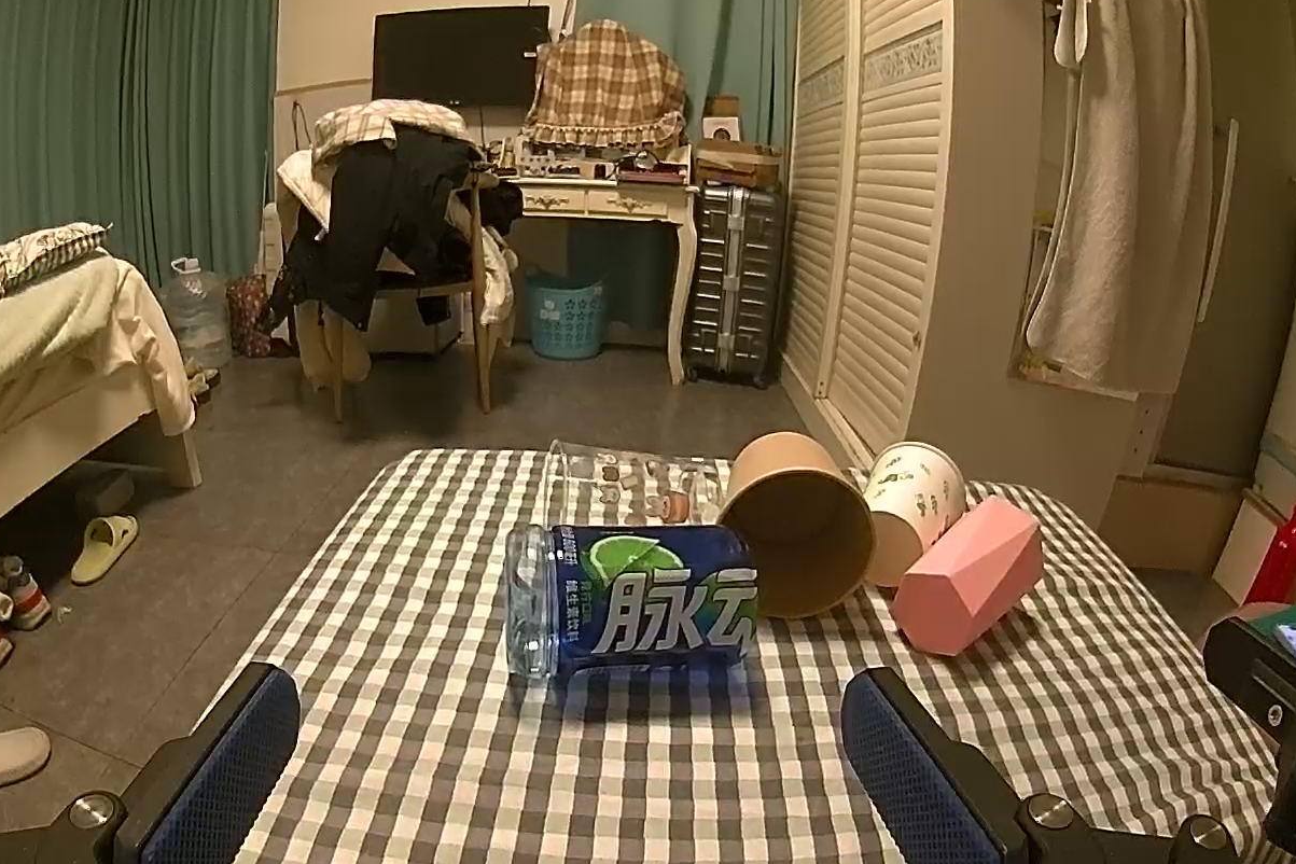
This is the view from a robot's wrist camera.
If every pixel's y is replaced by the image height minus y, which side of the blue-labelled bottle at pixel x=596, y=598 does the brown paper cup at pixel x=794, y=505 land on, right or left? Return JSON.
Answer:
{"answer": "right"}
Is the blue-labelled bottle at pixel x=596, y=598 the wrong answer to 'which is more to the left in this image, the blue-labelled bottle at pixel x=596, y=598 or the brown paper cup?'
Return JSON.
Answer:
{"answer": "no"}
